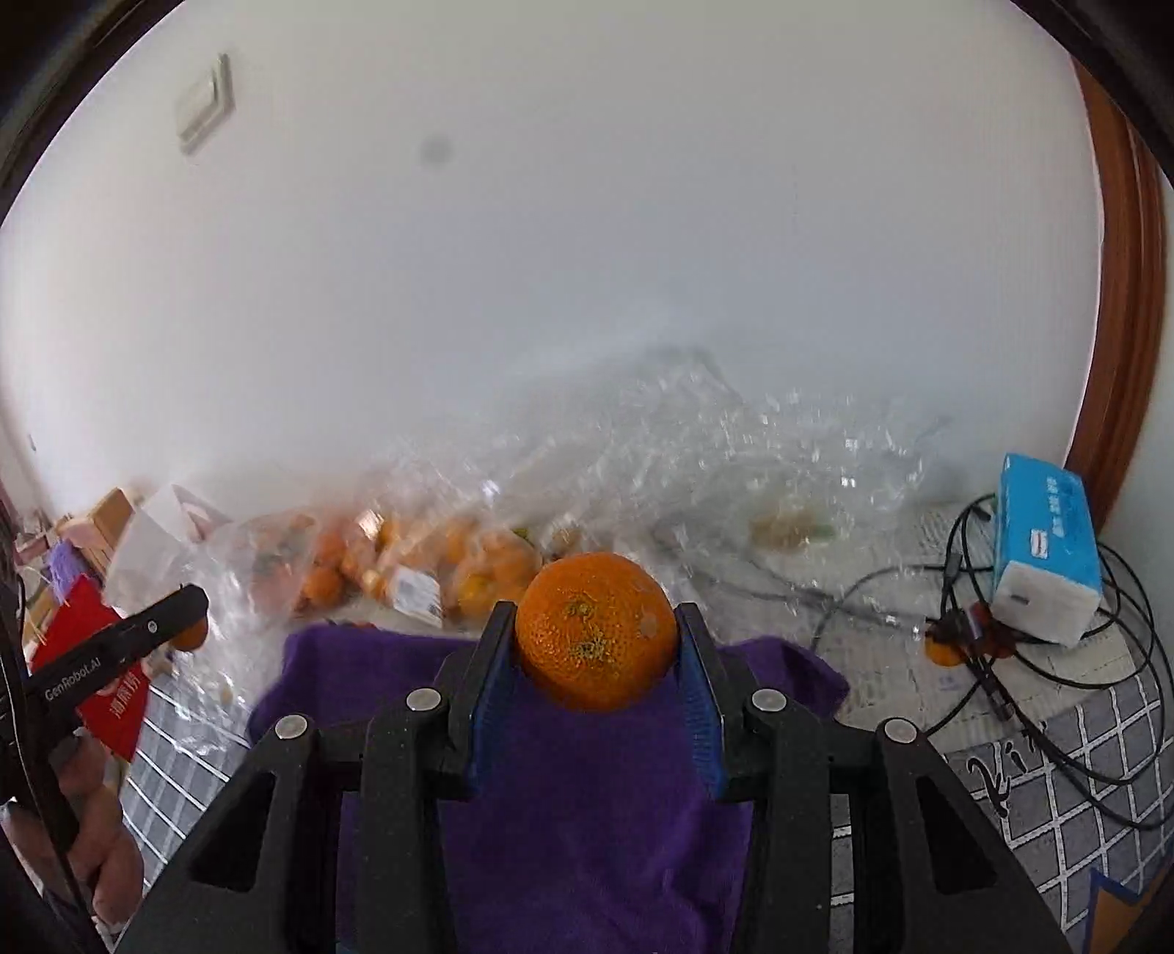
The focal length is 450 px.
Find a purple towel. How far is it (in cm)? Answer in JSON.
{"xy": [593, 842], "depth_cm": 18.0}
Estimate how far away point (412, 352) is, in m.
0.33
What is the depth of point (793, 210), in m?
0.23
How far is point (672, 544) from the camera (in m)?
0.28
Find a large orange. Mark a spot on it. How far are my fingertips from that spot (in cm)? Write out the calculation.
Where the fingertips would meet: pixel (599, 623), depth ≈ 12.9 cm
Large orange: pixel (596, 627), depth ≈ 9.6 cm
Forward = object depth − fingertip depth = 9.6 − 12.9 = -3.3 cm
Right of the fingertips ≈ -0.1 cm
Down from the fingertips ≈ -0.8 cm
Straight-line distance = √(forward² + right² + down²) = √((-3.3)² + (-0.1)² + (-0.8)²) = 3.4 cm
